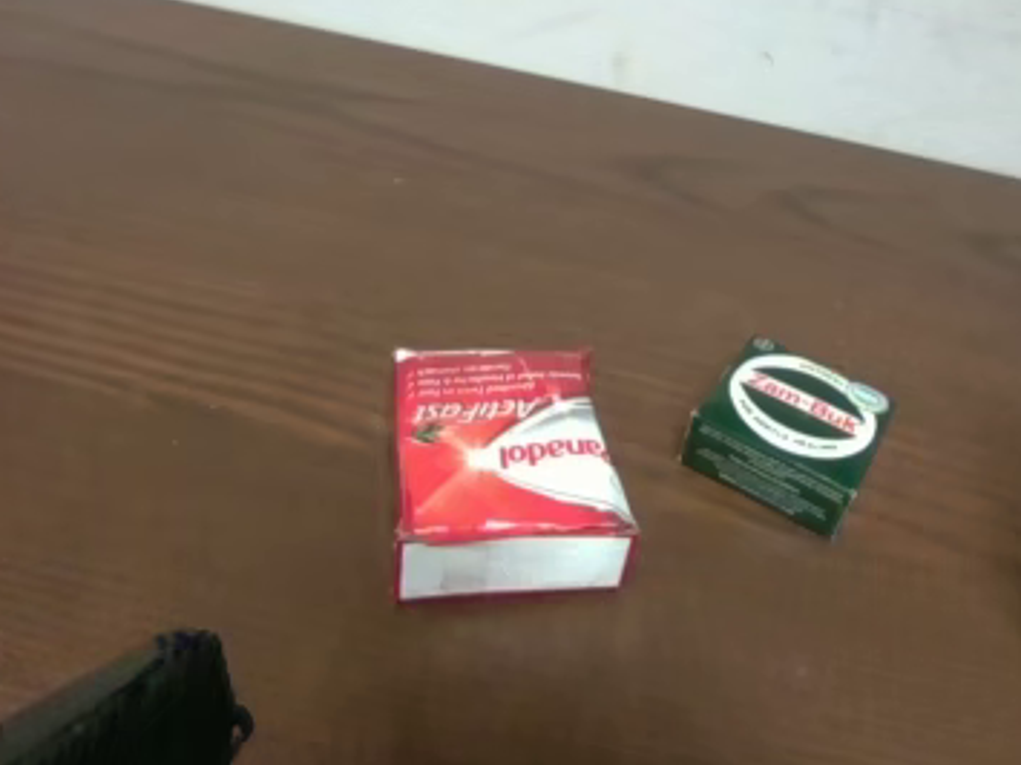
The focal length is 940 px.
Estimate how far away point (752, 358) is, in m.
0.354
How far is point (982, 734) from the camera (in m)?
0.278
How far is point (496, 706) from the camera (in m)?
0.258
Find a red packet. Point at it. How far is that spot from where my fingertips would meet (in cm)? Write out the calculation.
Where the fingertips would meet: pixel (644, 671), depth ≈ 9.5 cm
Red packet: pixel (516, 521), depth ≈ 26.7 cm
Ahead = object depth - fingertip depth = 26.7 - 9.5 = 17.2 cm
Right of the fingertips ≈ -3.8 cm
Down from the fingertips ≈ 1.8 cm
Total distance = sqrt(ahead^2 + right^2 + down^2) = sqrt(17.2^2 + (-3.8)^2 + 1.8^2) = 17.7 cm
